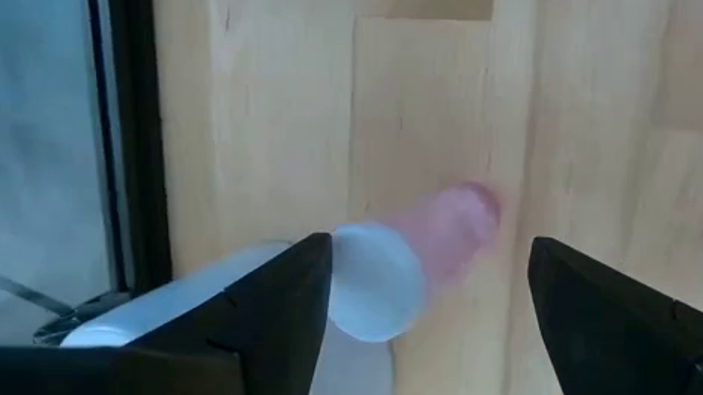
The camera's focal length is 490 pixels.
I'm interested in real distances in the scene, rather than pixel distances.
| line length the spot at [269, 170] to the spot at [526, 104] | 10.6cm |
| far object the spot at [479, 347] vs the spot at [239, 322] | the spot at [479, 347] |
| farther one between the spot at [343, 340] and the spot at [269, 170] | the spot at [269, 170] |
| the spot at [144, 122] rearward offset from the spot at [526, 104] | 8.1cm |
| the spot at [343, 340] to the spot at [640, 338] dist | 12.1cm |
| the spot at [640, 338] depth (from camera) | 6.4cm |
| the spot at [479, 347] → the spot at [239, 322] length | 12.8cm |
